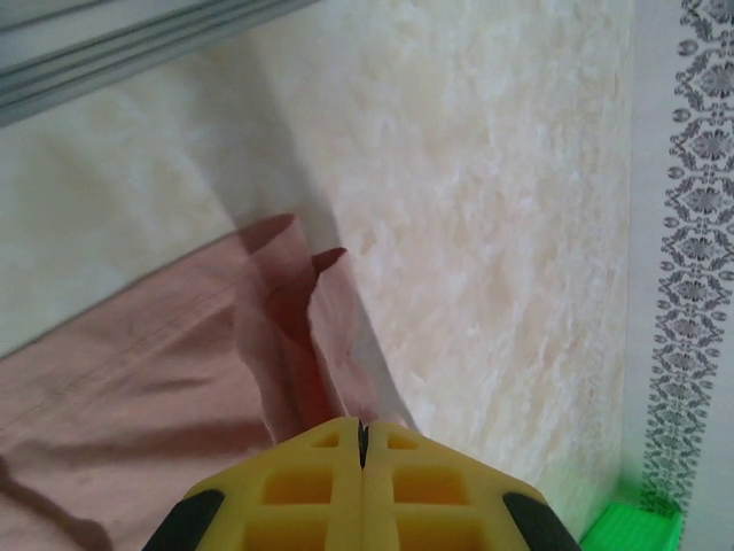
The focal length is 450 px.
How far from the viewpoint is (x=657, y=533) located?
702 millimetres

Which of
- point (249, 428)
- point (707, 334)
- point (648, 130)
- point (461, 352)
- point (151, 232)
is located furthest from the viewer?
point (707, 334)

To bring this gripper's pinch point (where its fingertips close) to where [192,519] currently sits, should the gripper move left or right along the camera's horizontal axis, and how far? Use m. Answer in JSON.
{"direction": "left", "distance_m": 0.022}

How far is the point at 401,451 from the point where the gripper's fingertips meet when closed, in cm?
1.9

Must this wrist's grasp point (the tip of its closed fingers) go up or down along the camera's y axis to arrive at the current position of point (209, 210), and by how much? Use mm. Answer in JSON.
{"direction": "up", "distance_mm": 61}

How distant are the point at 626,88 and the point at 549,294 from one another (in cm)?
21.4

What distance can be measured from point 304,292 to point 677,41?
41.9 cm

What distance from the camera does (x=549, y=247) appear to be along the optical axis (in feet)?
1.275

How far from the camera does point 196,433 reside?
189 millimetres

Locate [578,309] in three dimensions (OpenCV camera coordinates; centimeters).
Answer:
(22.9, 3.1, 46.9)

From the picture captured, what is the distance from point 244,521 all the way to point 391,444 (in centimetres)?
3.1

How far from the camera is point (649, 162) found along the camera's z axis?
46.7 cm

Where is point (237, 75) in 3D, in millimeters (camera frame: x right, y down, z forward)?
(-46, -77, 169)

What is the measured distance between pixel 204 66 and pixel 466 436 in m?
0.317

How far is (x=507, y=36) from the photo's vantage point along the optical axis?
27.9cm

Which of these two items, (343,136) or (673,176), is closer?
(343,136)

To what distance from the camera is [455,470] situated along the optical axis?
0.070 m

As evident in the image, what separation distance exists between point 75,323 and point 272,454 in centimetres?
11.0

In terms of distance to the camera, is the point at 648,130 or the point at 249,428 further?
the point at 648,130

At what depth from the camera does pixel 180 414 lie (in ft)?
0.600

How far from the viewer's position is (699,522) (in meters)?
0.747

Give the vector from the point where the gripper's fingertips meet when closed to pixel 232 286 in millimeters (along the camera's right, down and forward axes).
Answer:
(-53, -31, 93)

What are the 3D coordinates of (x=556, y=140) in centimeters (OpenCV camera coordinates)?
(15.5, -10.9, 35.3)

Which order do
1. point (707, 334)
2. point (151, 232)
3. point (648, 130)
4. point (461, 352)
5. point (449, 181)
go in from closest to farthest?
1. point (151, 232)
2. point (449, 181)
3. point (461, 352)
4. point (648, 130)
5. point (707, 334)

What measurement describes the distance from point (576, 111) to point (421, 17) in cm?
20.2

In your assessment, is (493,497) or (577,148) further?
(577,148)

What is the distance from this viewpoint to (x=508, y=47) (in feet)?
0.928
